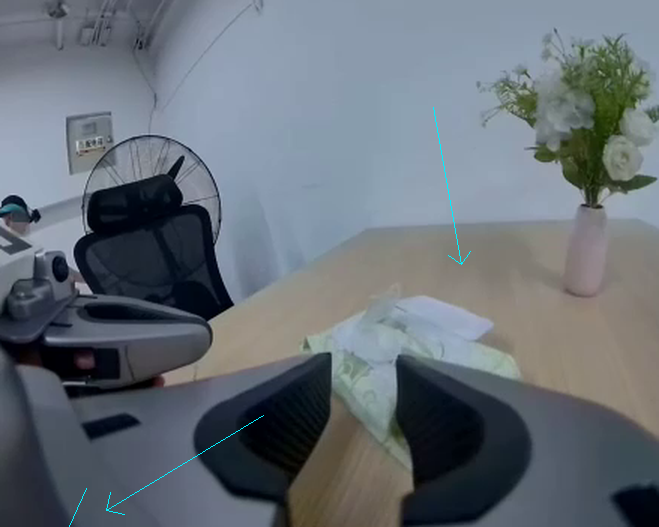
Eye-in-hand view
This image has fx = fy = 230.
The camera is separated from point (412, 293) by 0.35 m.
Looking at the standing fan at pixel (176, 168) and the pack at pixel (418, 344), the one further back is the standing fan.
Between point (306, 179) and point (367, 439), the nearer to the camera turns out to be point (367, 439).
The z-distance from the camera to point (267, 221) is 1.31 m.
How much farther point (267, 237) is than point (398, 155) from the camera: 0.64 m.
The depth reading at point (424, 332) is 0.17 m.
